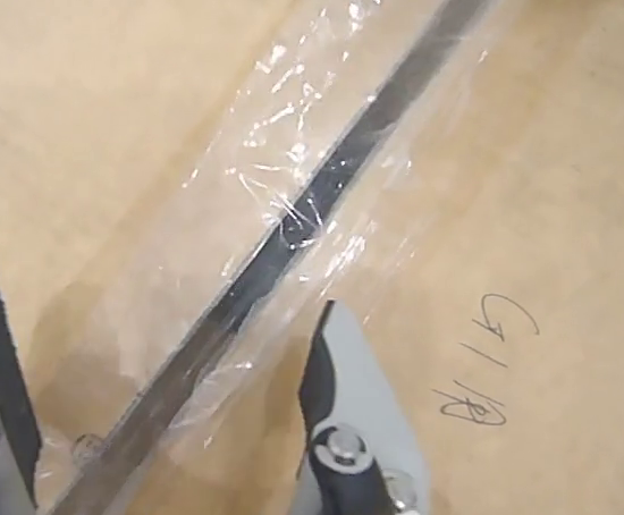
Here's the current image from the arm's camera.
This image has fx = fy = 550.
Prompt: Tell me how far into the scene pixel (200, 357) sits, measured from the camera.
1. 541mm
2. 276mm
3. 72mm
4. 141mm
Response: 4. 141mm

Prompt: Guess how far pixel (315, 165) is from the lens.
1. 242mm
2. 159mm
Response: 2. 159mm

Prompt: Which lies at the greater depth: pixel (286, 59) or pixel (95, 365)?
1. pixel (95, 365)
2. pixel (286, 59)
Response: 2. pixel (286, 59)

